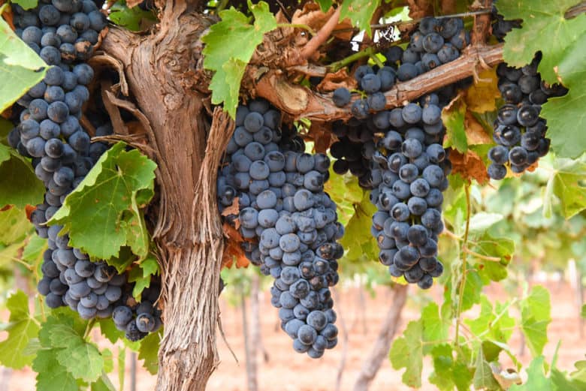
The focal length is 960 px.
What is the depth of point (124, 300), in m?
0.867
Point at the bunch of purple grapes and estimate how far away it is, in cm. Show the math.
Position in the image: (285, 221)
Opposite edges: (251, 102), (323, 352)
Size in the image = √((323 - 251)² + (352 - 102)²) = 260 px
Physical size ≈ 22.2 cm
Distance from the camera = focal length · physical size / size in the image = 960 · 22.2 / 260 = 82.0 cm
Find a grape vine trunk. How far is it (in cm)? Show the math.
Position in the image: (179, 187)
Opposite edges: (167, 4), (197, 389)
Size in the image = √((197 - 167)² + (389 - 4)²) = 386 px
Physical size ≈ 33.1 cm
Distance from the camera = focal length · physical size / size in the image = 960 · 33.1 / 386 = 82.3 cm
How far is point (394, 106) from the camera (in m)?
0.808
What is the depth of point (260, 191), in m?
0.823
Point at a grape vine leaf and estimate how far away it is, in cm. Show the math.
Position in the image: (110, 205)
Opposite edges: (88, 253), (136, 151)
Size in the image = √((136 - 88)² + (253 - 151)²) = 113 px
Physical size ≈ 9.4 cm
Distance from the camera = focal length · physical size / size in the image = 960 · 9.4 / 113 = 79.9 cm
